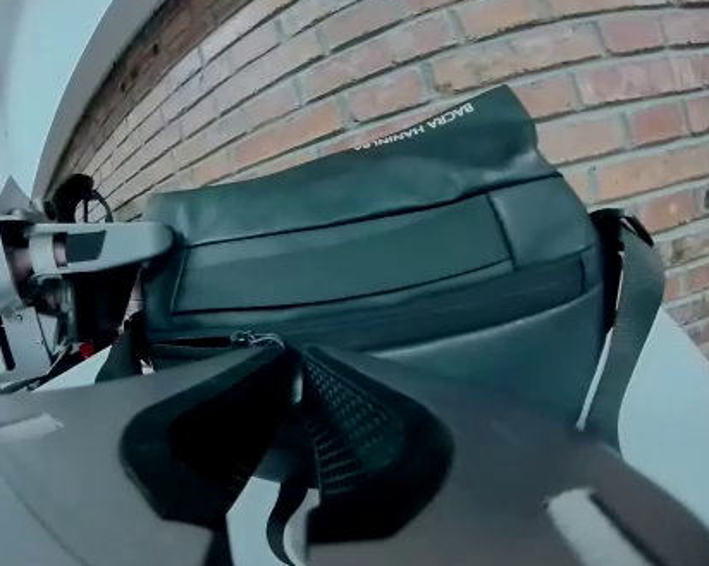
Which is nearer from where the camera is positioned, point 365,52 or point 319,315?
point 319,315

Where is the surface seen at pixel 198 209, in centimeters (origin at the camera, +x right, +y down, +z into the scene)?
(-12.0, -5.4, 17.1)

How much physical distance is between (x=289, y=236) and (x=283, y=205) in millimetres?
23

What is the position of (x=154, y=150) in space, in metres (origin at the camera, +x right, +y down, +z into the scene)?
(-0.491, -0.311, 0.461)

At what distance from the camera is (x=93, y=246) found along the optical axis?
0.377 ft

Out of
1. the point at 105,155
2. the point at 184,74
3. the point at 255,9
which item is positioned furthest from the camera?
the point at 105,155

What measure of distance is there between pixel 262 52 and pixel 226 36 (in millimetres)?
99

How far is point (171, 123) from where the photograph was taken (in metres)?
0.411

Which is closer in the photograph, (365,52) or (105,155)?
(365,52)

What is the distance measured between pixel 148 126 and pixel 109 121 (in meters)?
0.260

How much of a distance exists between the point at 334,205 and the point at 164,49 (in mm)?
636

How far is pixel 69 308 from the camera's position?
13.2 centimetres

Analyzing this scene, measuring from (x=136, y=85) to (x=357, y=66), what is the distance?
1.972 feet

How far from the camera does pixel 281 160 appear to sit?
1.259 ft

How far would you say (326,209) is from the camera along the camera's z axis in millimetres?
146

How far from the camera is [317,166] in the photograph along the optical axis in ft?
0.527

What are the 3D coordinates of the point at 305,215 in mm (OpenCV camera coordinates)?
(-28, -39, 148)

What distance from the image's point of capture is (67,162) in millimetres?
659

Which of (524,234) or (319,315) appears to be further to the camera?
(319,315)

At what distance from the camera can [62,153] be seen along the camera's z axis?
2.070ft

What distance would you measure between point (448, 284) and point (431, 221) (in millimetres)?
33

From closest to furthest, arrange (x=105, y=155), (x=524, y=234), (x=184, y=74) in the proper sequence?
(x=524, y=234) → (x=184, y=74) → (x=105, y=155)

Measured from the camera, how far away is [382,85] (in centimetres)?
28.9
